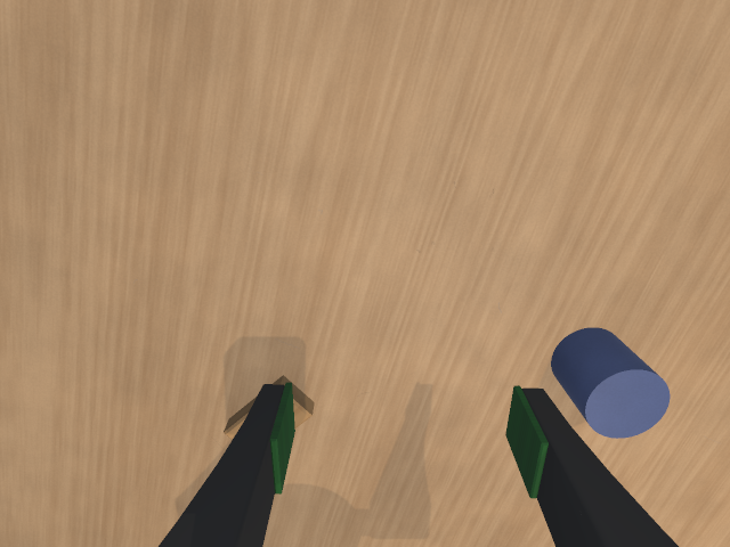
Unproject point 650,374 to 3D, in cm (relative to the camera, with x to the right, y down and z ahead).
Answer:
(11.1, 3.9, 17.3)

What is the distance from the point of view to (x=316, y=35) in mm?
160

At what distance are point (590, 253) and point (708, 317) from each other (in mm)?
67

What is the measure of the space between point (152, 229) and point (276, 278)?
5.4 cm

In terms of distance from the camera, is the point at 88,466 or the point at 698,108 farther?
the point at 88,466

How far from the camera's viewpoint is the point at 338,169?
6.97 inches

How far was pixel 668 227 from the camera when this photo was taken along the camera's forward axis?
0.187 metres

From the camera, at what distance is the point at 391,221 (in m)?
0.185

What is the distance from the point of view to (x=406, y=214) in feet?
0.604

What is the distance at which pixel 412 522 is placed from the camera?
24.7 centimetres

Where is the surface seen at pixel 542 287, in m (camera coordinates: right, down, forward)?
(0.078, 0.006, 0.197)

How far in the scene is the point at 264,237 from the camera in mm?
187

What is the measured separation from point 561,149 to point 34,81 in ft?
0.657

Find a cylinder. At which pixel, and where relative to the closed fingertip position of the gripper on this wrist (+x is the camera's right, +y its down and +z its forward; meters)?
(609, 383), offset (0.085, 0.005, 0.049)

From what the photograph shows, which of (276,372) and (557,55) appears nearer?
(557,55)

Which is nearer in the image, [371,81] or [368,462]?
[371,81]

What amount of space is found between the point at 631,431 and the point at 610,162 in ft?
0.359

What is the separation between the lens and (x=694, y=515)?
248 mm
